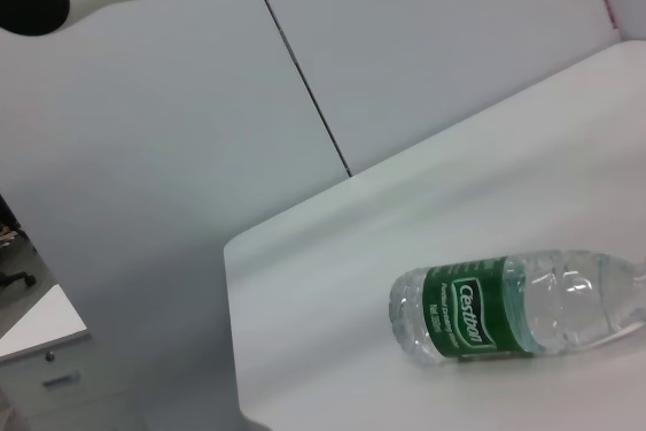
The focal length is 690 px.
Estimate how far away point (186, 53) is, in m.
0.834
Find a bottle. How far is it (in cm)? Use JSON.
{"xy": [538, 302], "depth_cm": 40.7}
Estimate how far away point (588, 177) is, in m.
0.613
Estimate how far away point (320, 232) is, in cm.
77.5
